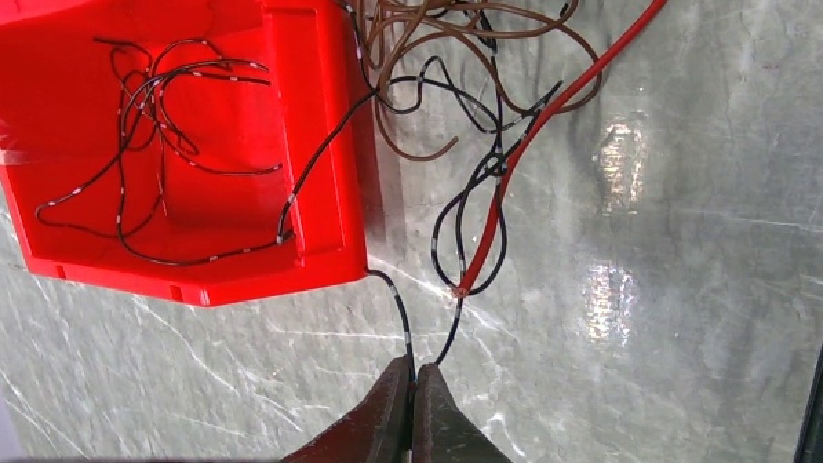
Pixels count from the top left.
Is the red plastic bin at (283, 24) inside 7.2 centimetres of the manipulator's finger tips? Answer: No
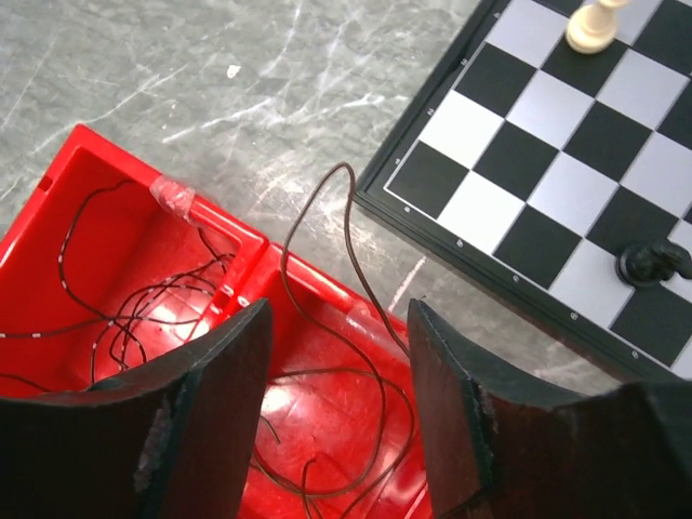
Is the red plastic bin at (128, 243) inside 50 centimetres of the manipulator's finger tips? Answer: Yes
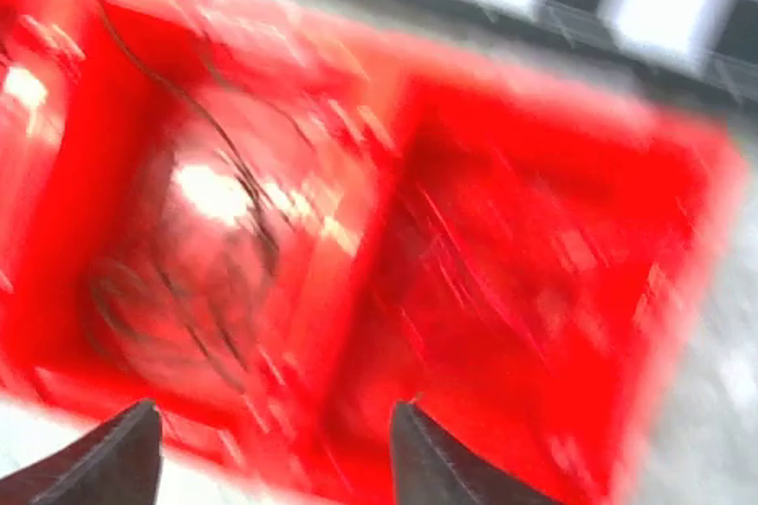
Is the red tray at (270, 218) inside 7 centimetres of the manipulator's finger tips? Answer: No
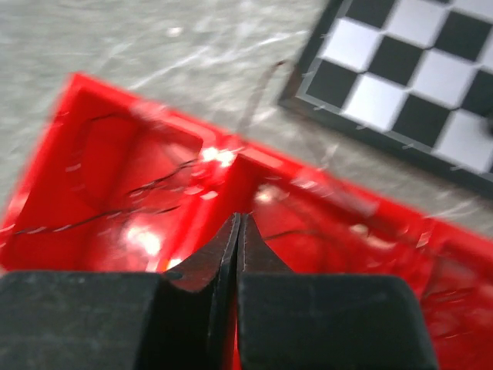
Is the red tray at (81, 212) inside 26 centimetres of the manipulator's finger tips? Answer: Yes
